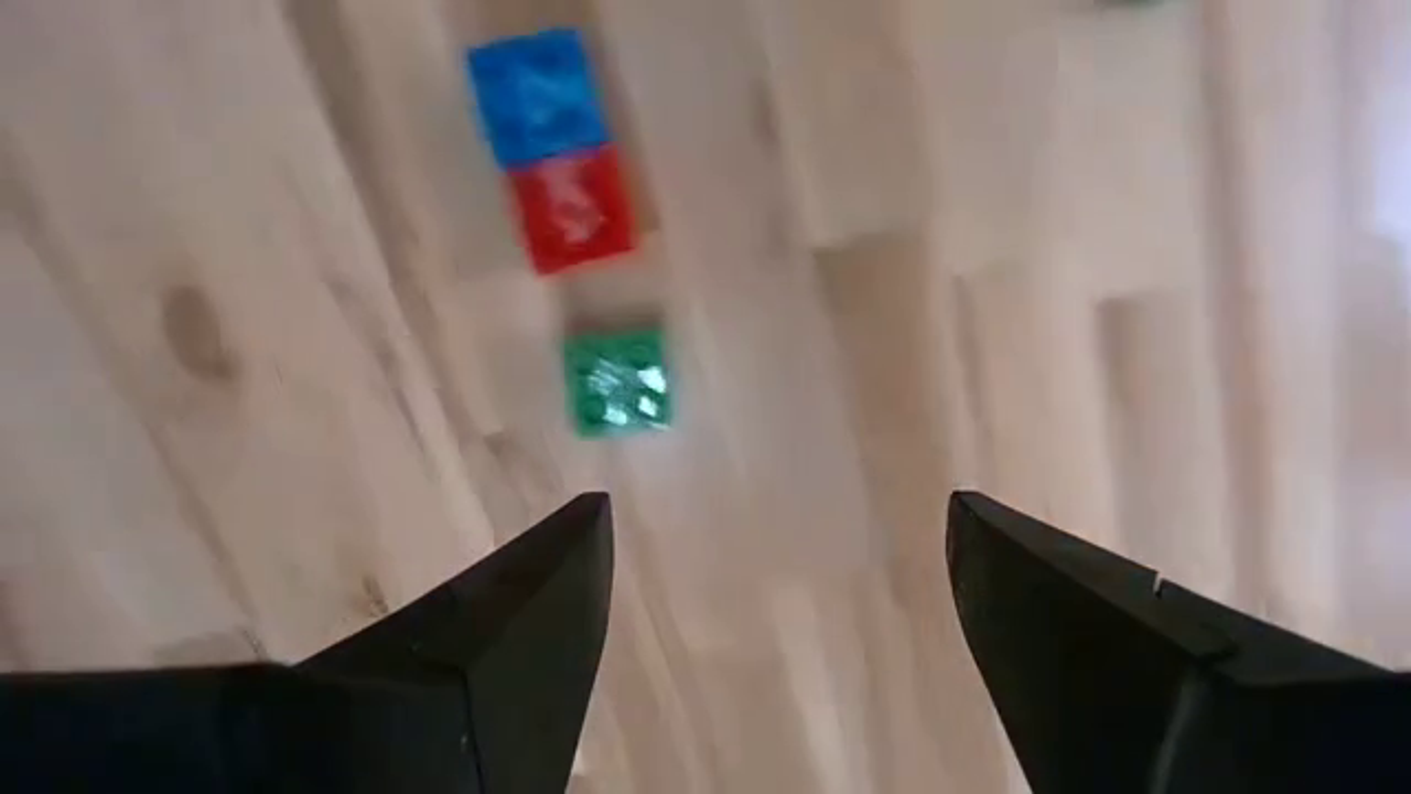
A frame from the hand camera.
distance camera the small green block at pixel (614, 362)
222 mm
Before I do anything, I need to know how wide the red block at pixel (569, 195) is.
31 mm
Checking: how far is the small blue block at pixel (532, 76) from my camera right now?
197 mm
i wonder if the small green block at pixel (614, 362) is wider than 67 mm
Yes or no?
no
How far would I have to move to get from the red block at pixel (569, 195) to the small blue block at pixel (532, 76) in a straight line?
33 mm
